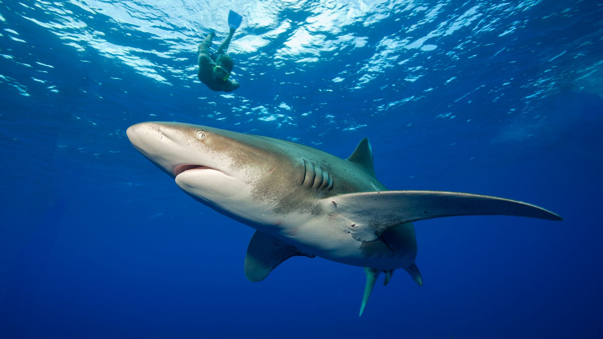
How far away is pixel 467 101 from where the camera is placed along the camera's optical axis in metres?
16.7

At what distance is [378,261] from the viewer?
11.6 feet

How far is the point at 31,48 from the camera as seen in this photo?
420 inches

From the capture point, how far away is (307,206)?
2406 mm

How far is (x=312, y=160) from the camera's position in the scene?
2.64 metres

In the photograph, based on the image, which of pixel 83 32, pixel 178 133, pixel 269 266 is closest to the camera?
pixel 178 133

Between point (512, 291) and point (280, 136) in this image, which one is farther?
point (512, 291)

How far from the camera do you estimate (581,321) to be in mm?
36969

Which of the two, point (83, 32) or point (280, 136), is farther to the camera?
point (280, 136)

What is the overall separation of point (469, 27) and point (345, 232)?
12820mm

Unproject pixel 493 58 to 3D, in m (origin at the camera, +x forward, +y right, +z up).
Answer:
(13.27, 9.69, 5.60)

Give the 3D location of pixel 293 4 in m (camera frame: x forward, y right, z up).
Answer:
(9.47, -0.29, 5.95)

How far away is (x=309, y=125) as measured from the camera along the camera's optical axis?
1791cm

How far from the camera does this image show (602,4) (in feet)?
35.3

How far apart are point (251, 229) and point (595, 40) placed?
5749cm

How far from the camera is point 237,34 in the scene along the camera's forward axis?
1055 cm

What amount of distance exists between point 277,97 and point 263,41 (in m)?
4.03

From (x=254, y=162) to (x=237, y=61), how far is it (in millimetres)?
11327

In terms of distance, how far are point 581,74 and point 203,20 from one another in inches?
819

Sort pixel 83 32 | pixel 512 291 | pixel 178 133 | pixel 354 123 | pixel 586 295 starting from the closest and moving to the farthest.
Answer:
pixel 178 133 < pixel 83 32 < pixel 354 123 < pixel 586 295 < pixel 512 291

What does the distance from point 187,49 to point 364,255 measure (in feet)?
37.4

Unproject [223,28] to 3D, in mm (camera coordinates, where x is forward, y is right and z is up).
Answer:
(10227, -3028, 5468)

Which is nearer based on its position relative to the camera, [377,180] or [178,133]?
[178,133]
